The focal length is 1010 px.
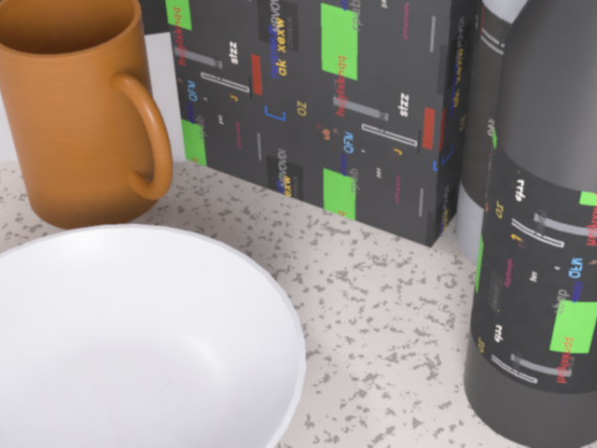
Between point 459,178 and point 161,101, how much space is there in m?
0.221

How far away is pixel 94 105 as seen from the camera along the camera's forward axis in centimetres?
52.4

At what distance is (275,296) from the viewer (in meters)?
0.483

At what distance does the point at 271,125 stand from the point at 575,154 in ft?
0.807

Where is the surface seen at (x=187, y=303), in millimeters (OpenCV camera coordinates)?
(-56, 40, 512)

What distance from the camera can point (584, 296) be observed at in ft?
1.277

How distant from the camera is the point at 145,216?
0.585 m

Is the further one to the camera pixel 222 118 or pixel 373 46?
pixel 222 118

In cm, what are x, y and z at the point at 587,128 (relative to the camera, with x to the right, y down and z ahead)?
(9.8, -3.2, 34.0)

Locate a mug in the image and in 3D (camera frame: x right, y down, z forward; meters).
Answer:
(80, 108), at (-0.112, -0.059, 0.523)

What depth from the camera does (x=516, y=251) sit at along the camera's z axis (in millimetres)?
392

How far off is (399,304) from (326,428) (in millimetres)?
88

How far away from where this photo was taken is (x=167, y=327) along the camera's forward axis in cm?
51.0

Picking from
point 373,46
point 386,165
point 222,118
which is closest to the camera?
point 373,46

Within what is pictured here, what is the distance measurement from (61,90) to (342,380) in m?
0.203

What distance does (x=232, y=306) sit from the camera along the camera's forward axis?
50.0 cm

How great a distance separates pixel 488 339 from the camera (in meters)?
0.435
